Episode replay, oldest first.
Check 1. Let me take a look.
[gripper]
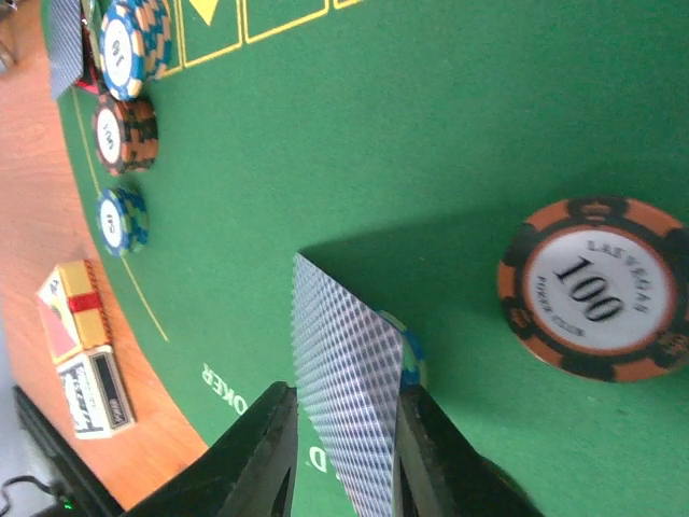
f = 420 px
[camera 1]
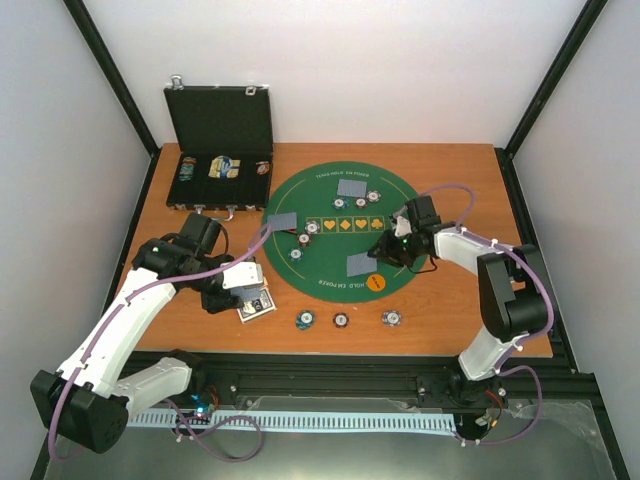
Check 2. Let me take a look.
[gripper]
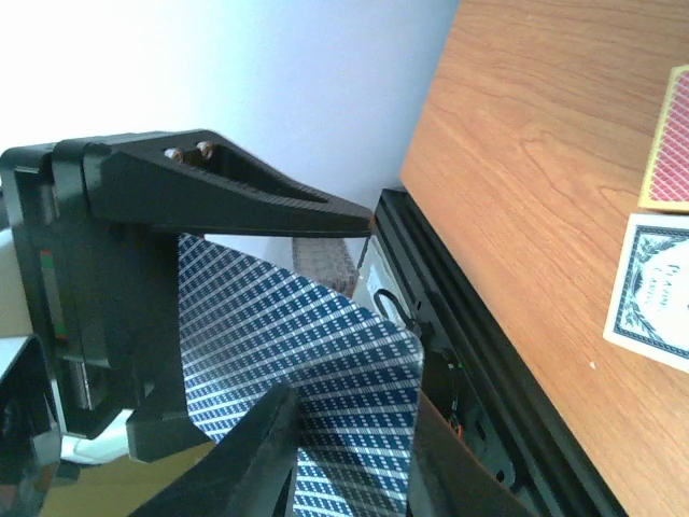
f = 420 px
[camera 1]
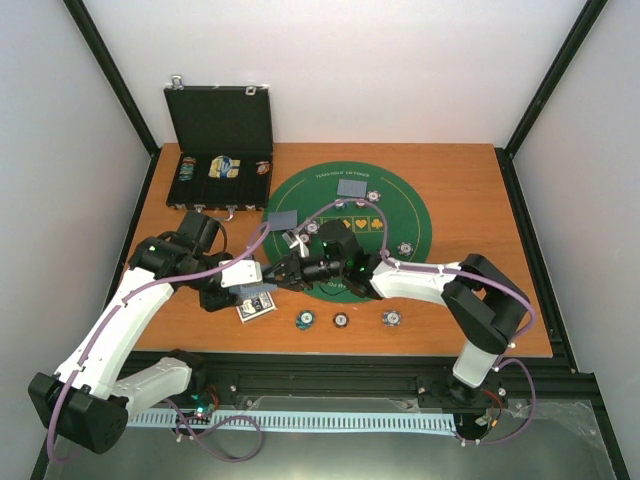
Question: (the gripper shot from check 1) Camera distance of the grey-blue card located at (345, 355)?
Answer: Close to 12.8 cm.

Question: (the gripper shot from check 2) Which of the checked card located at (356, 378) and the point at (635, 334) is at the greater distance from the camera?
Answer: The point at (635, 334) is further away.

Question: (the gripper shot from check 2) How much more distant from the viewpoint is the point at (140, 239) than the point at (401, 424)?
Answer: Approximately 6.1 cm.

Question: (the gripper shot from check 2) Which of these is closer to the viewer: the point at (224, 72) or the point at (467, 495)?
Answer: The point at (467, 495), by the look of it.

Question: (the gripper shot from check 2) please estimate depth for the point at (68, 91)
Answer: Roughly 45.5 cm.

